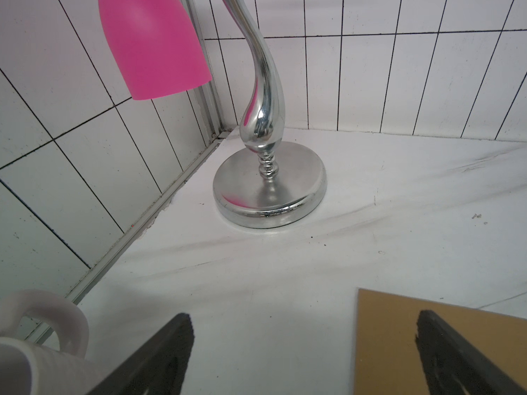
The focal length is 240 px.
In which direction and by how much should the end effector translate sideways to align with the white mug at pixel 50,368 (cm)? left by 12.0 cm
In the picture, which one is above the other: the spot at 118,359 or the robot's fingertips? the robot's fingertips
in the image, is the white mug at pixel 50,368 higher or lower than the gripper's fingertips lower
